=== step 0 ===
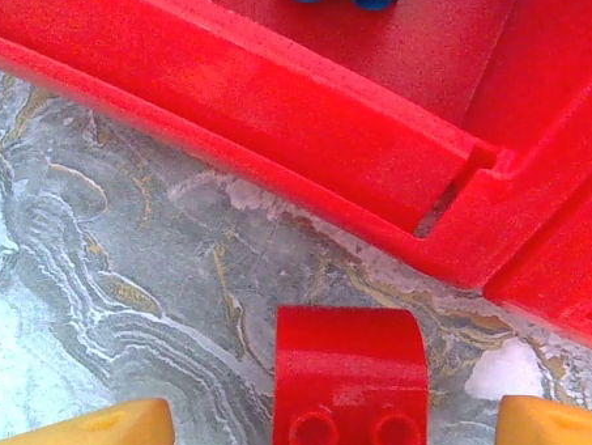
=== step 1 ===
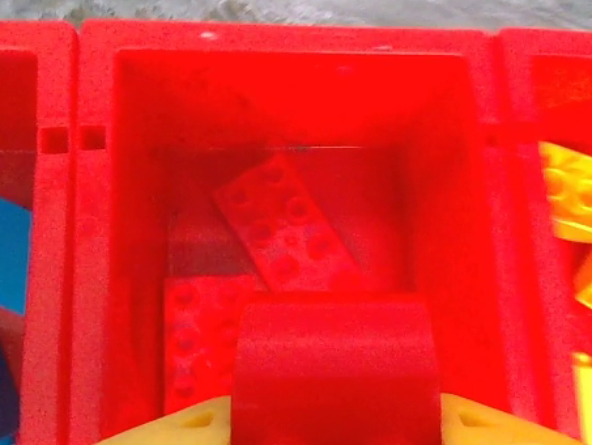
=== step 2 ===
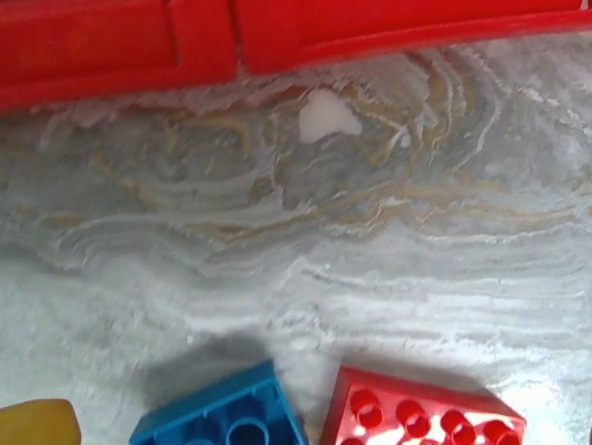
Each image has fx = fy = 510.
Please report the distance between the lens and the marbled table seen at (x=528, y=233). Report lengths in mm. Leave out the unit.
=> 185
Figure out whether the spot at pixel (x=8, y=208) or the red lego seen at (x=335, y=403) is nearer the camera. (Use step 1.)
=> red lego seen at (x=335, y=403)
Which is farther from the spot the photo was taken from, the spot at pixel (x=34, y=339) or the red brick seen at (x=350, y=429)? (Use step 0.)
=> spot at pixel (x=34, y=339)
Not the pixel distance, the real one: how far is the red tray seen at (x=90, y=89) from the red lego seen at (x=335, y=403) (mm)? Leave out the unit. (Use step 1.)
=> 109
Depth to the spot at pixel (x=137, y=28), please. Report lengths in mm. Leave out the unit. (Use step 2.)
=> 131
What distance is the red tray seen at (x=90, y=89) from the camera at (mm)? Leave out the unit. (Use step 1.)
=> 139
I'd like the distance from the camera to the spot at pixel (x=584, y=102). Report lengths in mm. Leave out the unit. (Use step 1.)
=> 183
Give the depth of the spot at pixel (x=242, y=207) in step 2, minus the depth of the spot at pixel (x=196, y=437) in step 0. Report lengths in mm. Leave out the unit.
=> 60
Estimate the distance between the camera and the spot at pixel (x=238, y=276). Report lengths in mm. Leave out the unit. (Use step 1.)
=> 189
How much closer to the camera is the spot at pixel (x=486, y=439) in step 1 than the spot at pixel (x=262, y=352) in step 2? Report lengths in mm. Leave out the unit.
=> 109
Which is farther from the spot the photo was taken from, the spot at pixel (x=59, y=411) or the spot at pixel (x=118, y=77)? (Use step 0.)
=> spot at pixel (x=59, y=411)
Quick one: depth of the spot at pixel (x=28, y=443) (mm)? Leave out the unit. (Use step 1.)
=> 122
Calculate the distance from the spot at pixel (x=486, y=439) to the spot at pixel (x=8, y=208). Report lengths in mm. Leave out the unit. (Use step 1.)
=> 166
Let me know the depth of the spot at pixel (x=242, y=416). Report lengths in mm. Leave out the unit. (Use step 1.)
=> 72
